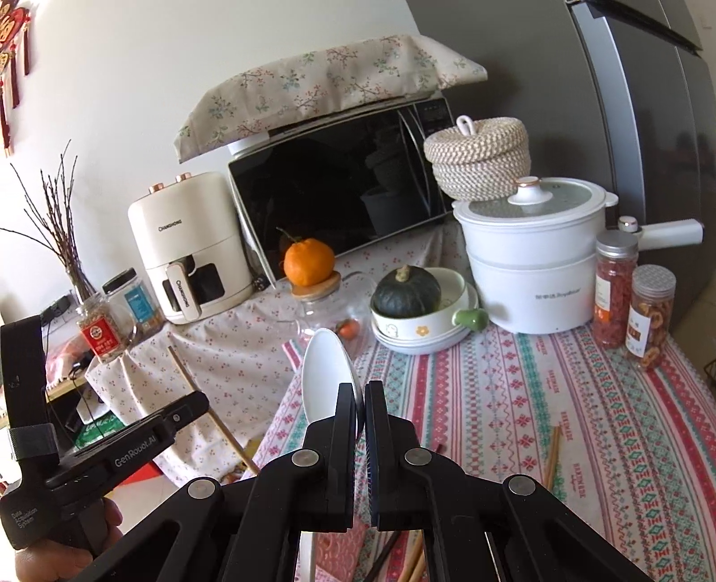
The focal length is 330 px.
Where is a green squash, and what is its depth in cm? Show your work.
Location: (408, 292)
Edges: (374, 292), (441, 292)
Span in the image = 441 − 374 = 67 px
Physical span ≈ 10.0 cm
Depth = focal length × physical span / span in the image = 330 × 10.0 / 67 = 49.3 cm
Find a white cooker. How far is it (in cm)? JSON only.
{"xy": [530, 243], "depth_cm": 36.0}
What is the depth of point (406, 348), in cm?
47.6
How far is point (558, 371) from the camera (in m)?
0.36
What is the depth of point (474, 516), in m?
0.06
